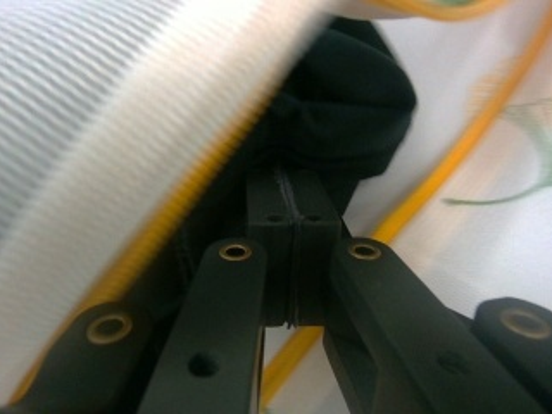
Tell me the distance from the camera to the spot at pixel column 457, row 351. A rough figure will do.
Approx. 4 centimetres

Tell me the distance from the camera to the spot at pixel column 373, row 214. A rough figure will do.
Approx. 12 centimetres

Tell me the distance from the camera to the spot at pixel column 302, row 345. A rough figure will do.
Approx. 10 centimetres

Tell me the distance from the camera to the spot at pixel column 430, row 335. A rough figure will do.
Approx. 4 centimetres

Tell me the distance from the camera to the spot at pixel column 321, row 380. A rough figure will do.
Approx. 10 centimetres

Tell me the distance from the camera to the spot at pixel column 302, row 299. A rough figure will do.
Approx. 7 centimetres

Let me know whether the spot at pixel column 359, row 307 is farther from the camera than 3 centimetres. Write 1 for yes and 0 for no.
1

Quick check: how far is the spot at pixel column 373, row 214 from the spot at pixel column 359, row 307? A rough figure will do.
Approx. 7 centimetres

